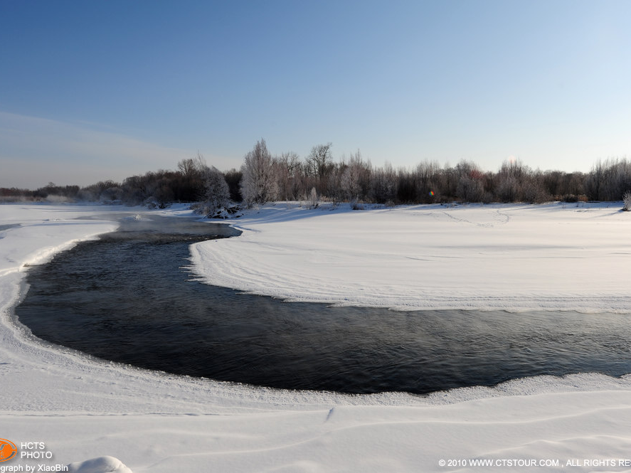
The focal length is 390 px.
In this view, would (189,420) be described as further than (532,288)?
No

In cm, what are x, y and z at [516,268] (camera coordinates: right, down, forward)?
(495, 79, 930)

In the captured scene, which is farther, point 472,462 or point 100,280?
point 100,280

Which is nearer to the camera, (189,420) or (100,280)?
(189,420)

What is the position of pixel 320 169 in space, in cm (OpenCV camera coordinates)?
(91, -1172, 6751)

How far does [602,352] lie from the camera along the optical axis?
4.85 metres

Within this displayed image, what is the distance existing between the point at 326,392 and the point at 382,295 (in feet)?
12.4

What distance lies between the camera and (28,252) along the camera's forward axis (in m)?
13.3

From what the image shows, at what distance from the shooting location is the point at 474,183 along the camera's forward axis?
30.7 metres

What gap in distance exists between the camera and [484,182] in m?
33.8

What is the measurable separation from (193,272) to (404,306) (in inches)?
248

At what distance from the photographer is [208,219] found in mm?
33987

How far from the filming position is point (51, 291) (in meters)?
8.84

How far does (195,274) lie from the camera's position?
10516 mm

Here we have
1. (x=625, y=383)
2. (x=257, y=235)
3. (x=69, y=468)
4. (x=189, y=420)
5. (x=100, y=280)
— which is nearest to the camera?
(x=69, y=468)

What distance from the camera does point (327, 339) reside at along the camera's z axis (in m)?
5.62

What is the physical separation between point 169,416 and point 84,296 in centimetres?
631

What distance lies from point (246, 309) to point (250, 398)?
343cm

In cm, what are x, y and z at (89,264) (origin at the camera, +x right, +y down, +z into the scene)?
(-710, 87, 1238)

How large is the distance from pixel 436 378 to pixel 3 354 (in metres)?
5.38

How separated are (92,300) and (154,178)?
65.4m

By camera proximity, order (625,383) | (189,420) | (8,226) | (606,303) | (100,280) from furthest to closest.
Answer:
1. (8,226)
2. (100,280)
3. (606,303)
4. (625,383)
5. (189,420)

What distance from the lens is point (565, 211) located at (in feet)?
75.1
